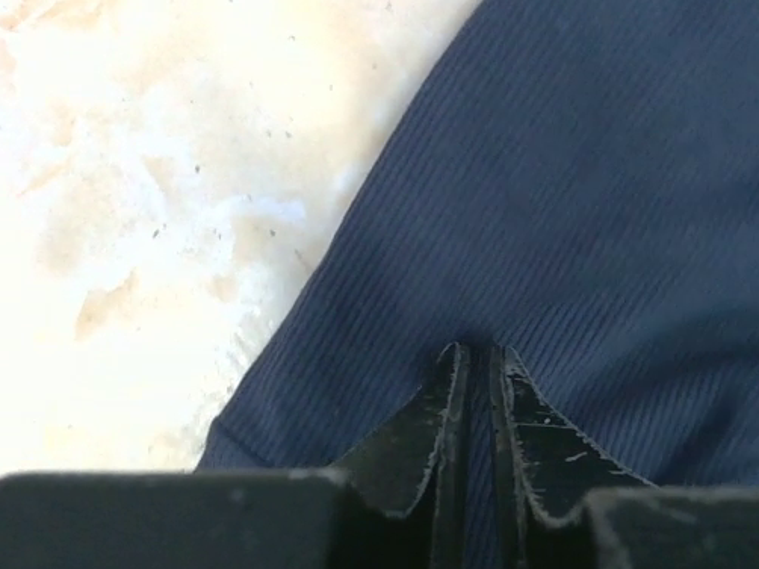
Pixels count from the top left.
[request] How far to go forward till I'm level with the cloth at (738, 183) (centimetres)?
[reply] 3.4 cm
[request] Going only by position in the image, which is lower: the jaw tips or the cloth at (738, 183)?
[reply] the jaw tips
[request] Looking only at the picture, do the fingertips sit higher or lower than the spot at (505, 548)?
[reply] higher
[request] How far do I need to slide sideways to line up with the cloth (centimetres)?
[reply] 6.1 cm to the right
